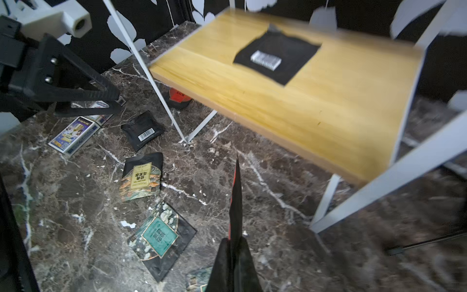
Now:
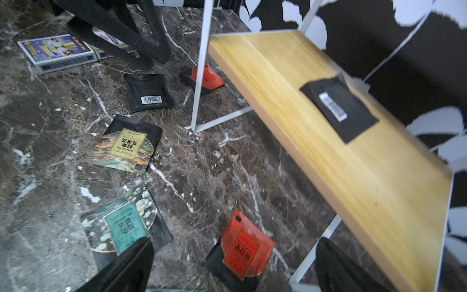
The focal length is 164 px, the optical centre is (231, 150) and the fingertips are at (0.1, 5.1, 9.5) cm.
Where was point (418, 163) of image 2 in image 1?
[372, 61]
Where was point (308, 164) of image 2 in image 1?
[247, 121]
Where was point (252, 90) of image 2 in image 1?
[191, 87]
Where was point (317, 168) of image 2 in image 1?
[255, 120]
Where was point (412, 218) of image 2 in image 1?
[361, 118]
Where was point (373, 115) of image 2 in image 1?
[313, 43]
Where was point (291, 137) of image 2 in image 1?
[228, 107]
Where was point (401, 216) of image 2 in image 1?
[349, 122]
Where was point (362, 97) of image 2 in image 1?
[301, 33]
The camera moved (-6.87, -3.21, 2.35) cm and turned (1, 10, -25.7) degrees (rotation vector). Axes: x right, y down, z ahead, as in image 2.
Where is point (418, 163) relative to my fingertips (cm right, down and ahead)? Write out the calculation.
In image 1: (372, 61)
Lens distortion: small
With the camera's turn undone = (372, 61) rotated by (-1, -10, 25.7) degrees = (348, 130)
Shift in x = 348 - 418 = -70 px
Pixels from centre = 348 - 231 = 117 px
Depth = (focal length · move right - pixels from centre · move ahead) / shift = (164 · (-6.87) - 117 · 2.35) / (-70) = (-1126.68 - 274.95) / (-70) = -1401.63 / (-70) = 20.0 cm
Right of the camera ≈ 23.0 cm
Down from the camera ≈ 1.5 cm
From the fingertips = (right, down, depth) - fingertips = (23.0, 1.5, 20.0) - (0.1, 5.1, 9.5) = (22.9, -3.6, 10.5) cm
Between the fingers? no
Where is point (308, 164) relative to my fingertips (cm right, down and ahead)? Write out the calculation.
In image 1: (247, 121)
Lens distortion: small
With the camera's turn undone = (247, 121) rotated by (-1, -10, 25.7) degrees = (230, 127)
Shift in x = 230 - 308 = -78 px
Pixels from centre = 230 - 231 = -1 px
Depth = (focal length · move right - pixels from centre · move ahead) / shift = (164 · (-6.87) - (-1) · 2.35) / (-78) = (-1126.68 - (-2.35)) / (-78) = -1124.33 / (-78) = 14.4 cm
Right of the camera = (x - centre x) · depth / focal length = (308 - 231) · 14.4 / 164 = 6.8 cm
Down from the camera = (y - centre y) · depth / focal length = (164 - 150) · 14.4 / 164 = 1.2 cm
From the fingertips = (right, down, depth) - fingertips = (6.8, 1.2, 14.4) - (0.1, 5.1, 9.5) = (6.7, -3.9, 4.9) cm
Between the fingers? no
